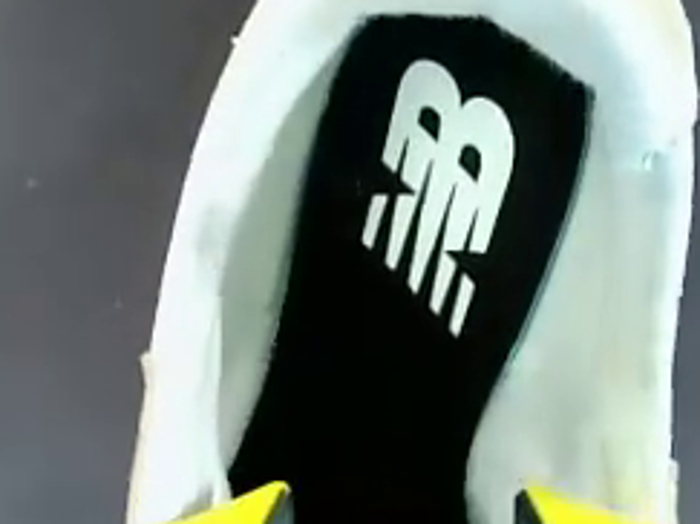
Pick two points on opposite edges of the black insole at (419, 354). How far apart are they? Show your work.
Actual size ≈ 5.6 cm
Edges: (279, 322), (498, 372)
Size in pixels = √((498 − 279)² + (372 − 322)²) = 225 px
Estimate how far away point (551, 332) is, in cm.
13.1
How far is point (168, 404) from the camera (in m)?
0.107
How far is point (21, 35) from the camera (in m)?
0.177
